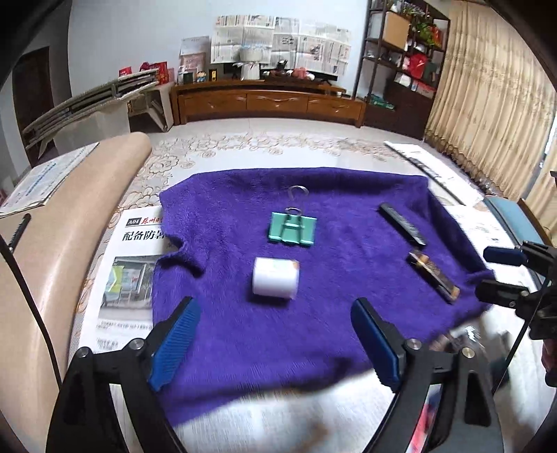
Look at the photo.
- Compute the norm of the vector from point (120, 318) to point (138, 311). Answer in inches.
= 0.8
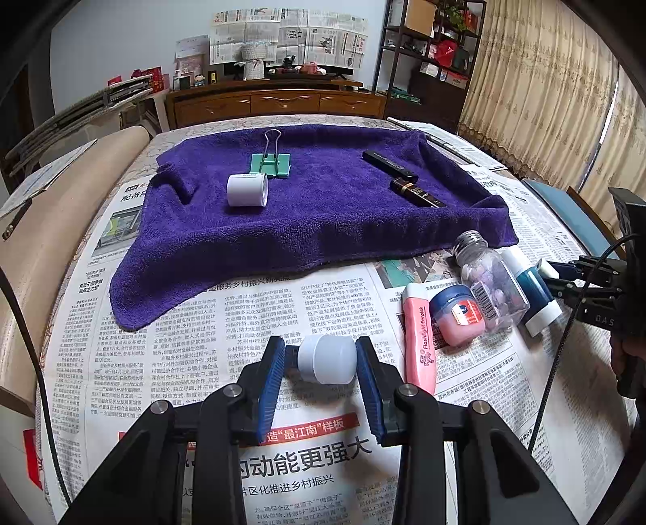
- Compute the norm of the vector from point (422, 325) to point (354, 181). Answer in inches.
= 6.8
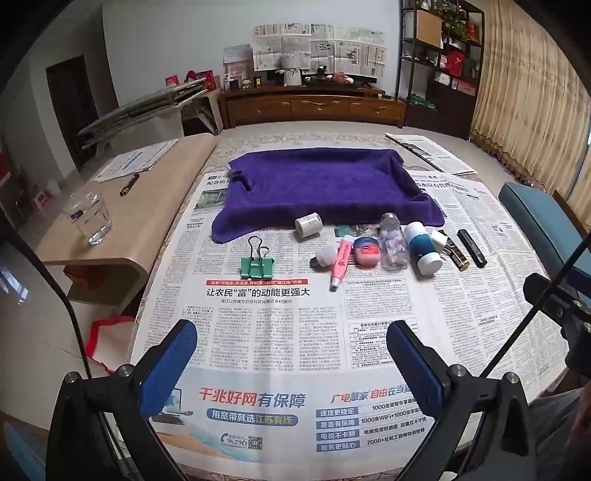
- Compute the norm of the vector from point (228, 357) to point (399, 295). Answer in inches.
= 9.1
